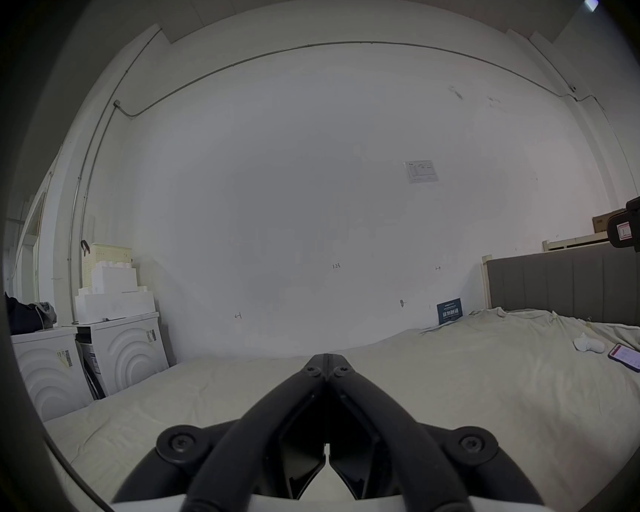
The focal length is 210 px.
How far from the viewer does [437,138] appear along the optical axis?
122.9 centimetres

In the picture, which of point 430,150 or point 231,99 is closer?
point 430,150

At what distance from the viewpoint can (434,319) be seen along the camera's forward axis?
3.634 ft

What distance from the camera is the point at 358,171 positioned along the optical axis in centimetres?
124.0

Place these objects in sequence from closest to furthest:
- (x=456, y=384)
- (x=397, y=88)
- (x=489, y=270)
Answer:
(x=456, y=384), (x=489, y=270), (x=397, y=88)

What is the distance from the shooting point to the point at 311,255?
1.21 m

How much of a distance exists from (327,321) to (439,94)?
202.1cm

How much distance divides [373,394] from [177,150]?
2.04 meters

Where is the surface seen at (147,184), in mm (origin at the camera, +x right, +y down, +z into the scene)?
(-1498, -639, 1374)

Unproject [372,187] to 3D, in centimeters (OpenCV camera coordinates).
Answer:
(32.1, -42.0, 122.4)

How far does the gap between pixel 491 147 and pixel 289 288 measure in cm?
189.8

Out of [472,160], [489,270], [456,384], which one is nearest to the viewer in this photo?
[456,384]

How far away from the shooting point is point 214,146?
1.34 m

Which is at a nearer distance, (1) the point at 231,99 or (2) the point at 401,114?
(2) the point at 401,114

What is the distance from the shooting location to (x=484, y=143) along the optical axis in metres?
1.20

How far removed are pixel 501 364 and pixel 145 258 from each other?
2.17m

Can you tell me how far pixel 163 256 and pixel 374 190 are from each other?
154.1 cm

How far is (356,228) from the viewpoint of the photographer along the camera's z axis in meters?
1.20

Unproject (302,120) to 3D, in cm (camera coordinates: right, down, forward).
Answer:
(-13.4, -97.2, 130.9)

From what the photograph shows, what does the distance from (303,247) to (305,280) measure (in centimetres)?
19.5

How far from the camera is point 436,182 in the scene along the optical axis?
47.26 inches

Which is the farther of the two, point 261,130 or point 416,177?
point 261,130

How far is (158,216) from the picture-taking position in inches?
52.16
